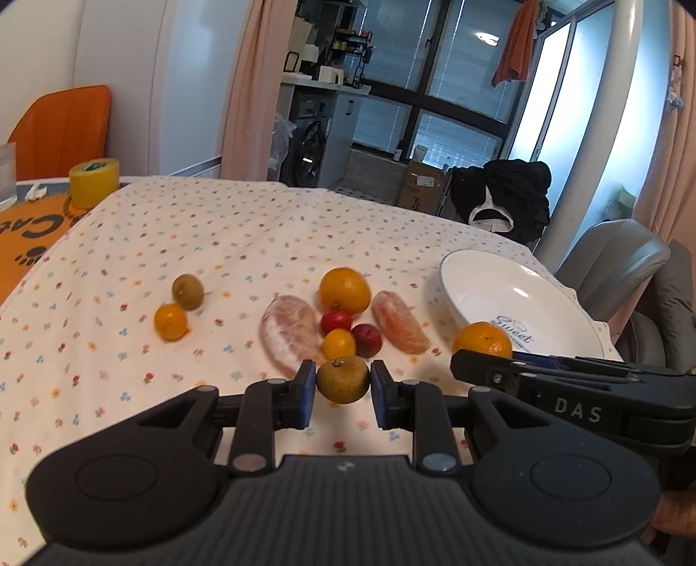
[request] What is the direct line distance between point column 422, row 207 and point column 236, row 47, in cm? Round it. Number only.
[reply] 189
[request] does the camera sit more than 40 cm from point column 236, row 47
True or false?
[reply] true
[request] Report the depth value at point column 442, row 83. (Unit: cm) Round it. Number only.
[reply] 221
[request] From this vantage point, how far off is point column 611, row 254, in cm? Round it. Number only.
[reply] 88
[request] What's the camera's distance to point column 422, row 207, in cm? Round it. Number only.
[reply] 243
[request] Tell me how far into the scene point column 348, row 145 sits, measured from the camera. (Unit: cm) Round it. Number only.
[reply] 252
[request] Along the viewing direction, how far away is point column 249, row 286, in cm? Round it. Number only.
[reply] 28
